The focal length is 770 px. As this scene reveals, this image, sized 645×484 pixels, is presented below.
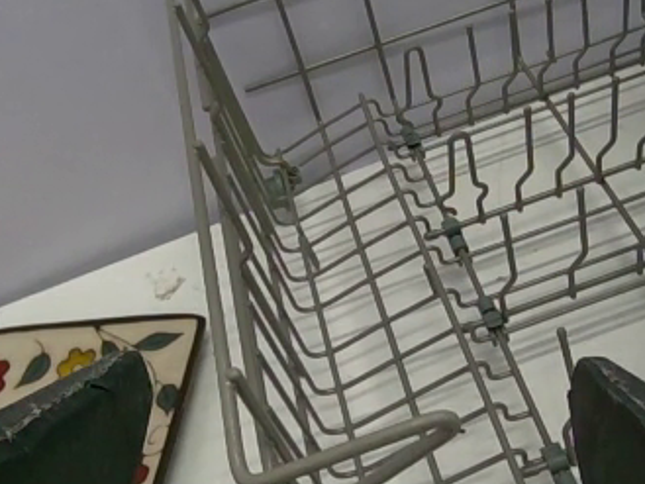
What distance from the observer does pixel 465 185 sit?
1.905ft

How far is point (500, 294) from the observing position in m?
0.48

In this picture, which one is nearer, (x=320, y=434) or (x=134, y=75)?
(x=320, y=434)

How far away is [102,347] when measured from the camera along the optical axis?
58.7 cm

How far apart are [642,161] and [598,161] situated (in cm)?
2.9

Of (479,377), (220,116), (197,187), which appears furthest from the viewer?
(220,116)

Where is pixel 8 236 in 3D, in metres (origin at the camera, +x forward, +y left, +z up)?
(0.645, 0.253, 0.004)

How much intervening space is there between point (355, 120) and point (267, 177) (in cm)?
8.7

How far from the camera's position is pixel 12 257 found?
65.8 cm

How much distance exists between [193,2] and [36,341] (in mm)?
288

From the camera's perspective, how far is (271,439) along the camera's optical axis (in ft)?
0.88

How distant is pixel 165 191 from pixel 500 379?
330 mm

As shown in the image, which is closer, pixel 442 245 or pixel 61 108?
pixel 442 245

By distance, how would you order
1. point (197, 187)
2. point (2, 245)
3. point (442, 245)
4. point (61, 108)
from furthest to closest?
1. point (2, 245)
2. point (61, 108)
3. point (442, 245)
4. point (197, 187)

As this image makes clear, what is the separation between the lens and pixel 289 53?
1.952ft

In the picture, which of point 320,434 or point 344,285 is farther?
point 344,285

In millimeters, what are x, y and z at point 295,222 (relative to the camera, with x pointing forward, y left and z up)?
(591, 20, 14)

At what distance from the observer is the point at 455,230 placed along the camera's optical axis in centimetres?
52.5

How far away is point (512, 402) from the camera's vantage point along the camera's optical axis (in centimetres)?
43.8

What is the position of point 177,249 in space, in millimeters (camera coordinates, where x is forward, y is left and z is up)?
(655, 120, -7)

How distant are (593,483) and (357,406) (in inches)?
13.71

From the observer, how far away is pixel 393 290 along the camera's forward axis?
0.53 meters

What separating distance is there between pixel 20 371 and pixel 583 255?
16.77 inches
